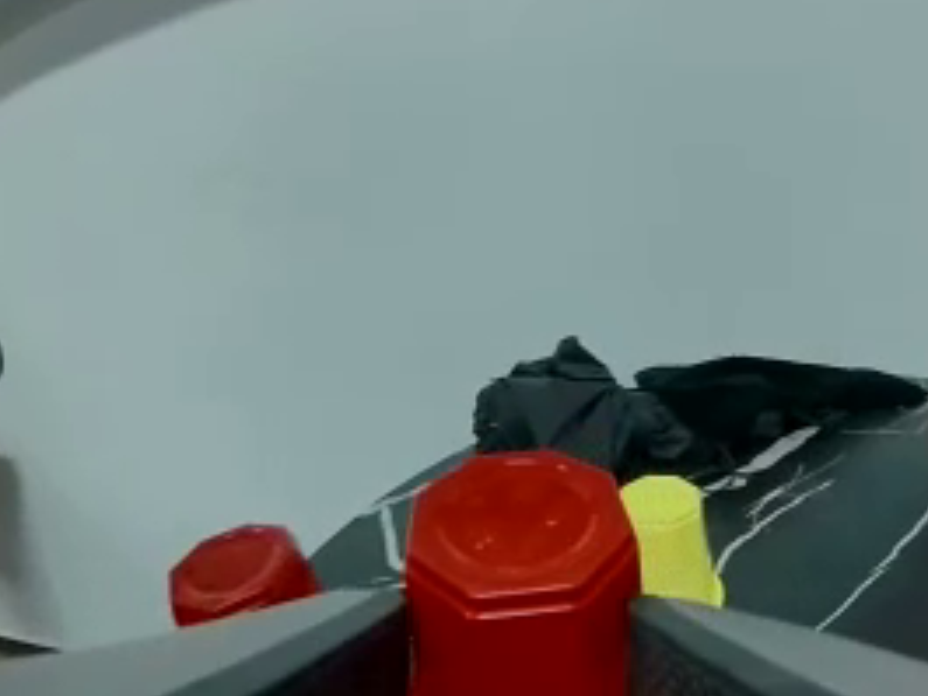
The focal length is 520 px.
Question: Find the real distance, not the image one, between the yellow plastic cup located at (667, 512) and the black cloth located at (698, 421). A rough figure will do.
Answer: 18 cm

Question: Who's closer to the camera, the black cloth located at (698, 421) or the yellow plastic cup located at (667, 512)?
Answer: the yellow plastic cup

